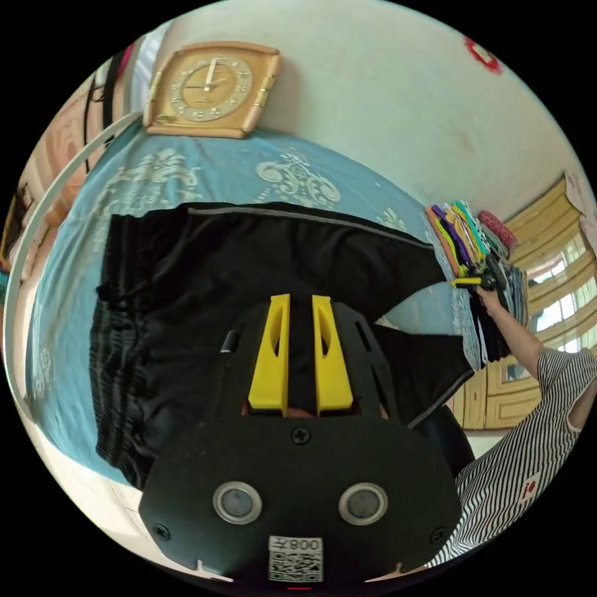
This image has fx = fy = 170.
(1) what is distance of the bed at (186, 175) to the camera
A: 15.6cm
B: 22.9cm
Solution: B
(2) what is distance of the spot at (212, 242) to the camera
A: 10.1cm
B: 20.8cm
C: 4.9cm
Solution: B
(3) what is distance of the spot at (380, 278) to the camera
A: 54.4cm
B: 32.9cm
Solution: B
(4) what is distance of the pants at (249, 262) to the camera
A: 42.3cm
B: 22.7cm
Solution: B
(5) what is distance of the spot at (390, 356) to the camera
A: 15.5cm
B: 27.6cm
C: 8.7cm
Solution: B
